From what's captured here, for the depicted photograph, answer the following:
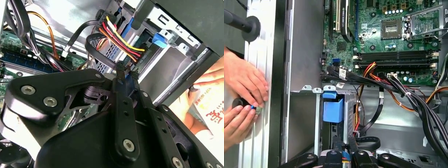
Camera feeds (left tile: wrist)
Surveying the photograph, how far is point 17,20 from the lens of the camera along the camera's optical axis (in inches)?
5.58

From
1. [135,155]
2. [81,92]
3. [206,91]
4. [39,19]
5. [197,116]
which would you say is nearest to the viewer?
[135,155]

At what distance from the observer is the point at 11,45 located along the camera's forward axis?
0.838ft

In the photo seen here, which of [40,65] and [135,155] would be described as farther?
[40,65]

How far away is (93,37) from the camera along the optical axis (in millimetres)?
170

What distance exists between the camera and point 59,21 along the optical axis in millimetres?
265

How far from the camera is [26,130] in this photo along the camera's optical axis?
0.211 feet

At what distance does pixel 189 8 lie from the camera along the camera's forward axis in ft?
0.421

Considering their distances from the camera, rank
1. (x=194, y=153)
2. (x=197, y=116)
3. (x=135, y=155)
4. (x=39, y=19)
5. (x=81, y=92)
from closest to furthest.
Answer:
(x=135, y=155), (x=194, y=153), (x=81, y=92), (x=39, y=19), (x=197, y=116)

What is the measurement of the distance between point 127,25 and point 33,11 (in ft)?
0.497

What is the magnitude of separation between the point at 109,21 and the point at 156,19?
1.95 inches

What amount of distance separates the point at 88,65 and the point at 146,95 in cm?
15.9

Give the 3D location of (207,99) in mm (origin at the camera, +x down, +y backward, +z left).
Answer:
(68, -614, -410)

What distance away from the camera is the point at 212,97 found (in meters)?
0.600

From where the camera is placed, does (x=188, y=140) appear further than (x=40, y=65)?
No

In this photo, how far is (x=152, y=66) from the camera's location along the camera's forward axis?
18.5cm

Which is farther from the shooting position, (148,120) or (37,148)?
(148,120)

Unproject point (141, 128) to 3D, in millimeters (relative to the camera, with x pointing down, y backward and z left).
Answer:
(27, -88, -18)

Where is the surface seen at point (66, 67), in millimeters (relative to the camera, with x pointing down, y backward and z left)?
(-28, -248, 78)

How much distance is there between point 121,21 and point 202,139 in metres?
0.634

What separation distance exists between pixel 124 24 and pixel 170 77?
0.106 m

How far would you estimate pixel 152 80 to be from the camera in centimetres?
25.6
